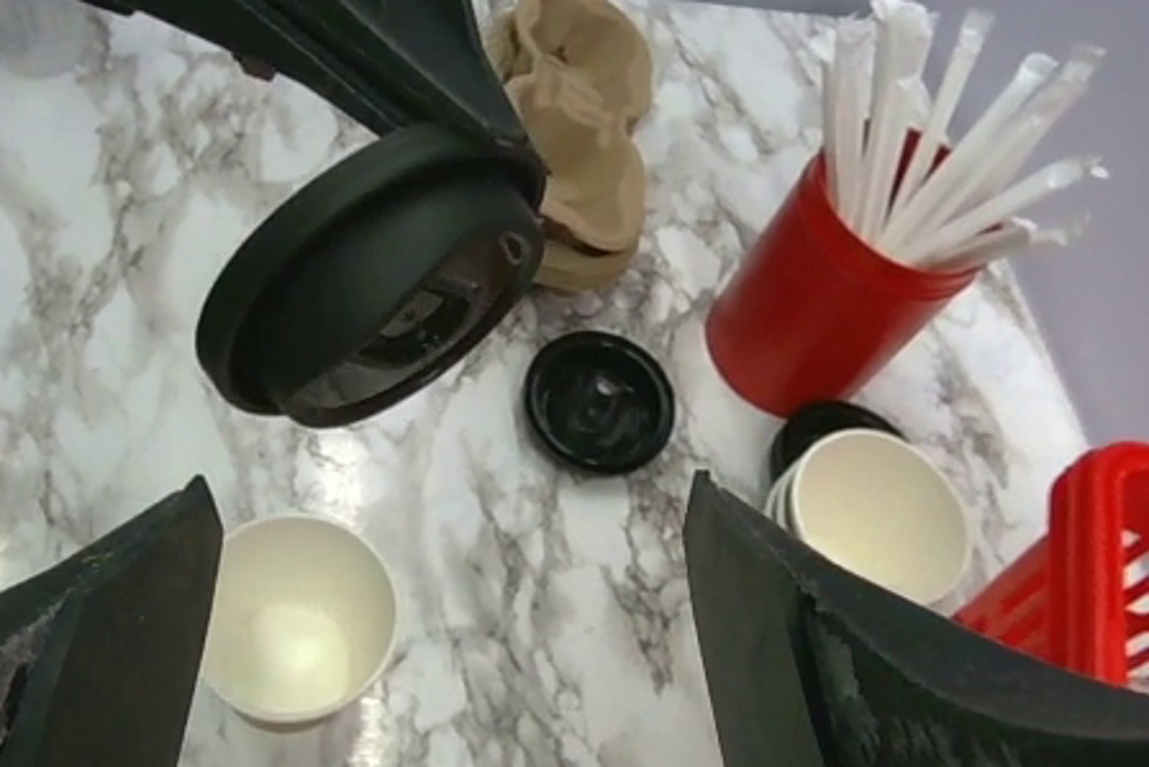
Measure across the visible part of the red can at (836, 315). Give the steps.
Real size ≈ 9.8 cm
Edge pixels: (750, 252), (890, 355)
Size in the image = √((890 − 750)² + (355 − 252)²) = 174 px
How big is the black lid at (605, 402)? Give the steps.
Real size ≈ 8.6 cm
Edge pixels: (527, 402), (673, 402)
Size in the image = 673 − 527 = 146 px
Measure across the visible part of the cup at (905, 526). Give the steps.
Real size ≈ 8.6 cm
Edge pixels: (803, 458), (965, 566)
Size in the image = √((965 − 803)² + (566 − 458)²) = 195 px
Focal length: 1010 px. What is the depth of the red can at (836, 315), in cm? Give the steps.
Depth = focal length × real size / size in the image = 1010 × 9.8 / 174 = 56.9 cm
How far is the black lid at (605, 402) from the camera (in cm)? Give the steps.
Depth = focal length × real size / size in the image = 1010 × 8.6 / 146 = 59.5 cm
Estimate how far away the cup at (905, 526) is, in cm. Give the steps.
Depth = focal length × real size / size in the image = 1010 × 8.6 / 195 = 44.5 cm
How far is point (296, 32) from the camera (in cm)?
20.8
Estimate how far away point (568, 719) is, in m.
0.506
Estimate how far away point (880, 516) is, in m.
0.473
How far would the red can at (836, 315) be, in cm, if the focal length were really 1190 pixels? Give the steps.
Depth = focal length × real size / size in the image = 1190 × 9.8 / 174 = 67.0 cm
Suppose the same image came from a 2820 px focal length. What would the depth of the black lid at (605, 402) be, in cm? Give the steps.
Depth = focal length × real size / size in the image = 2820 × 8.6 / 146 = 166.1 cm
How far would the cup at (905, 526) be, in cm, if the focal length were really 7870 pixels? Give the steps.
Depth = focal length × real size / size in the image = 7870 × 8.6 / 195 = 347.1 cm
